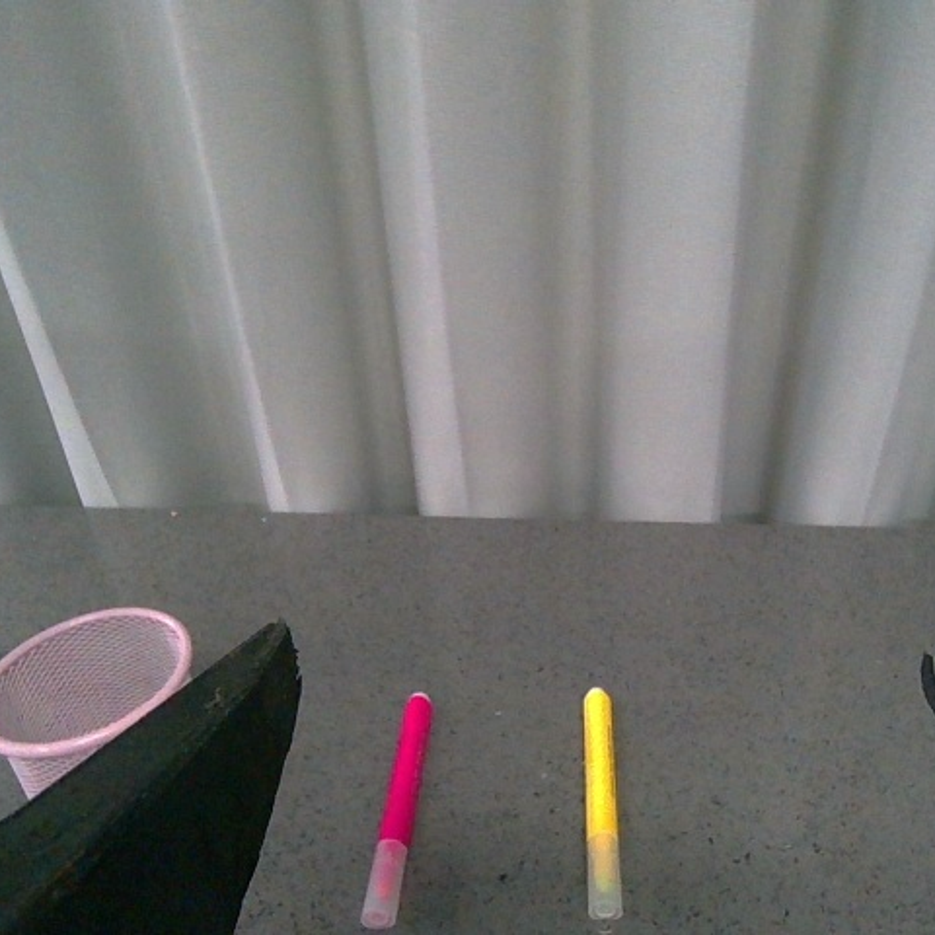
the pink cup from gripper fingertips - 37.6 centimeters
